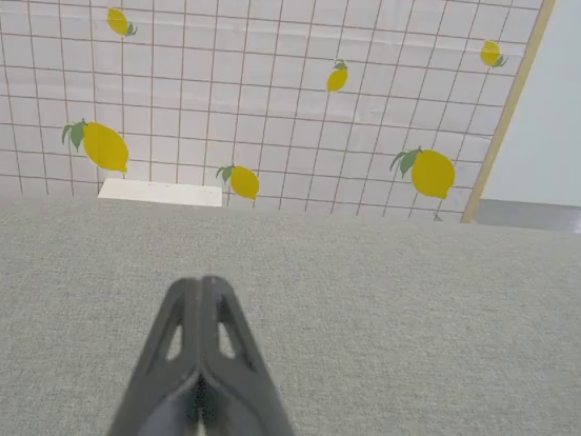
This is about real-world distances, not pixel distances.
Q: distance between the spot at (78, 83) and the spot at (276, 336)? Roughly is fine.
29 inches.
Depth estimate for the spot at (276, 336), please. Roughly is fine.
12 inches.
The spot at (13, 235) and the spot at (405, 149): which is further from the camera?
The spot at (405, 149).
